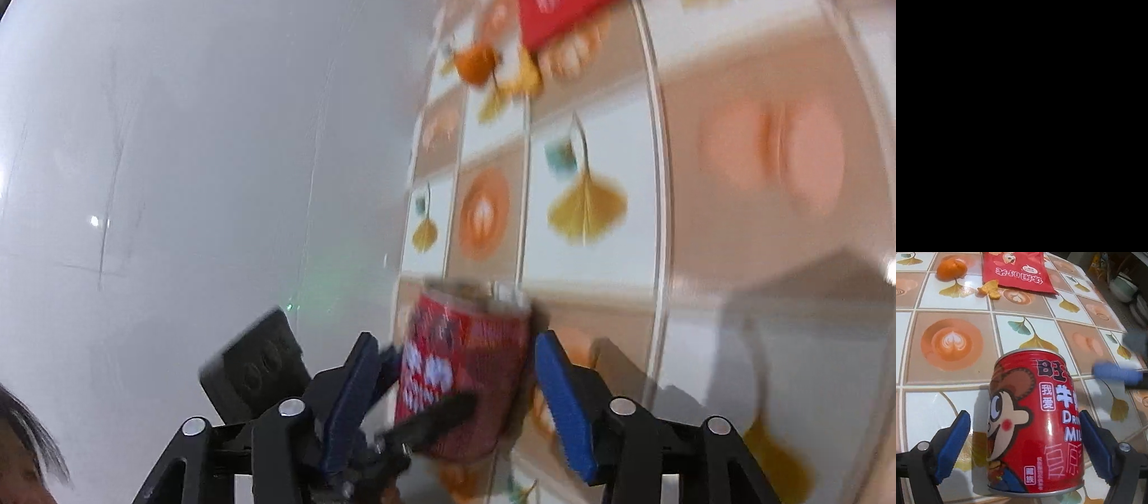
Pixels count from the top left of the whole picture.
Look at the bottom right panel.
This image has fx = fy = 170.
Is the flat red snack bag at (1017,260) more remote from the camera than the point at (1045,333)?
Yes

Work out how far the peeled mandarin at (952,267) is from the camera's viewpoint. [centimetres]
18.3cm

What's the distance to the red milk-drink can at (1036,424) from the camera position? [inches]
3.3in

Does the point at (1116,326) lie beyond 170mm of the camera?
Yes

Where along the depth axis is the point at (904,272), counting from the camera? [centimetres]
16.9cm

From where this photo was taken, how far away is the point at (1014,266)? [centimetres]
26.5cm

